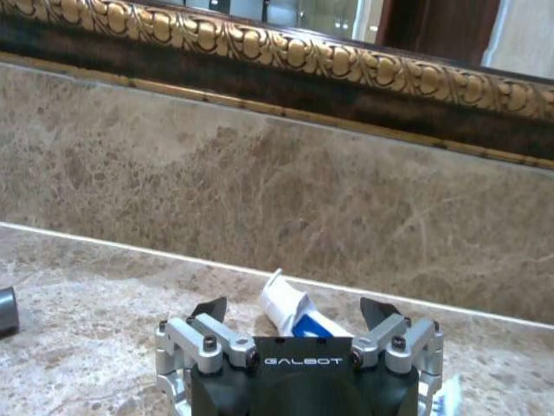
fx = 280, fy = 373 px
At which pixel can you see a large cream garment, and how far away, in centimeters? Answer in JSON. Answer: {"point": null, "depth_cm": null}
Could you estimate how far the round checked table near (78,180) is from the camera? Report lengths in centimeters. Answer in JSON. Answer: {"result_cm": null}
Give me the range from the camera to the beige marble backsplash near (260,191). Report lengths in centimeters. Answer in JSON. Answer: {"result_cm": 28.1}
